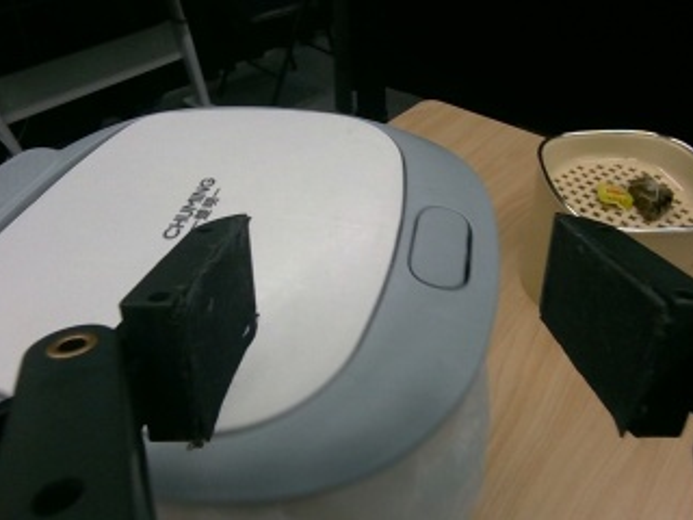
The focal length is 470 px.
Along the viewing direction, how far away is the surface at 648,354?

7.1 cm

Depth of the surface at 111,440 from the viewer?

5.6 cm

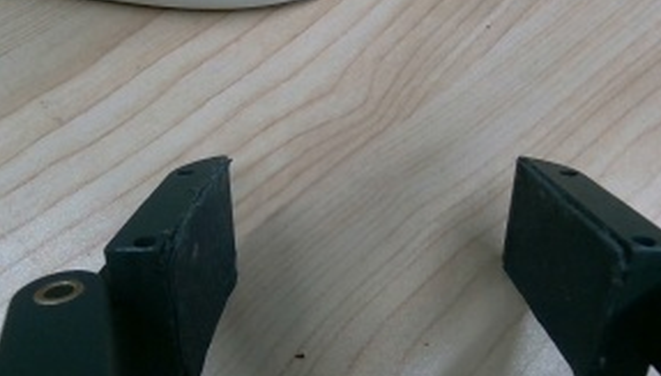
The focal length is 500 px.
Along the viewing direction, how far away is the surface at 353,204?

11.3 cm

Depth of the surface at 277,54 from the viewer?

13.4 cm

